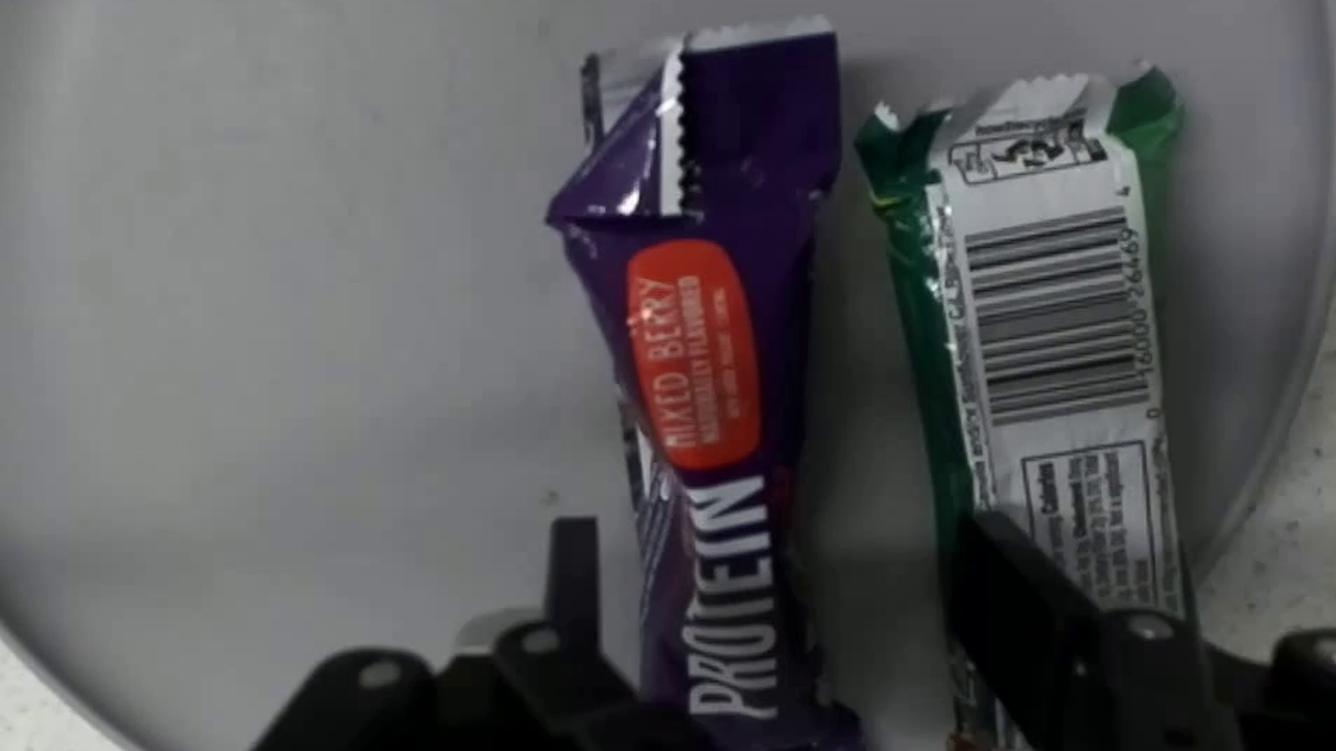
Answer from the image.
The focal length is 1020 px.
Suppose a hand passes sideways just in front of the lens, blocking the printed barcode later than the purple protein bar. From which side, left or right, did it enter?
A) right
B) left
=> B
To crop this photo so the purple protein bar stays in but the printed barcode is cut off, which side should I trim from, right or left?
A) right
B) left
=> A
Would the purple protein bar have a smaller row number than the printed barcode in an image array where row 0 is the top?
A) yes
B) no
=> A
